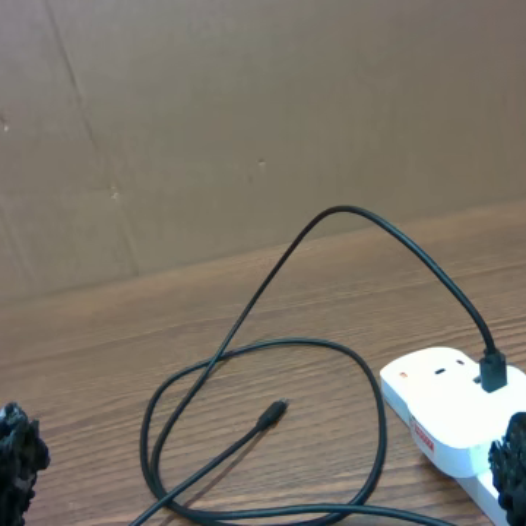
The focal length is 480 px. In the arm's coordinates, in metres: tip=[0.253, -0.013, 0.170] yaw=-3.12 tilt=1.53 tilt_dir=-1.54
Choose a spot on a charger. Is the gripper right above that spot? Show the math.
Charger: at (493, 371)
Where the gripper would land: below the image
Offset right in the image ≈ 0.096 m
Offset up in the image ≈ 0.131 m
Image right, in the arm's axes = (cos(yaw), sin(yaw)) = (cos(-3.12), sin(-3.12)) = (-1.000, -0.022)
Image up, in the arm's axes = (-sin(yaw), cos(yaw)) = (0.022, -1.000)
Move = offset right × image right + offset up × image up = 0.096 × (-1.000, -0.022) + 0.131 × (0.022, -1.000) = (-0.093, -0.133) m
New position = tip + move = (0.253, -0.013) + (-0.093, -0.133) = (0.160, -0.146) m
Length of the move = √((-0.093)² + (-0.133)²) = 0.162 m
Lined up (within 0.02 m)? 0.162 ≥ 0.02, so no
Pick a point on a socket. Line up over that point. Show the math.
Socket: at (455, 402)
Where the gripper would land: below the image
Offset right in the image ≈ 0.075 m
Offset up in the image ≈ 0.129 m
Image right, in the arm's axes = (cos(yaw), sin(yaw)) = (cos(-3.12), sin(-3.12)) = (-1.000, -0.022)
Image up, in the arm's axes = (-sin(yaw), cos(yaw)) = (0.022, -1.000)
Move = offset right × image right + offset up × image up = 0.075 × (-1.000, -0.022) + 0.129 × (0.022, -1.000) = (-0.072, -0.131) m
New position = tip + move = (0.253, -0.013) + (-0.072, -0.131) = (0.181, -0.144) m
Length of the move = √((-0.072)² + (-0.131)²) = 0.149 m
Lined up already (within 0.02 m)? 0.149 ≥ 0.02, so no
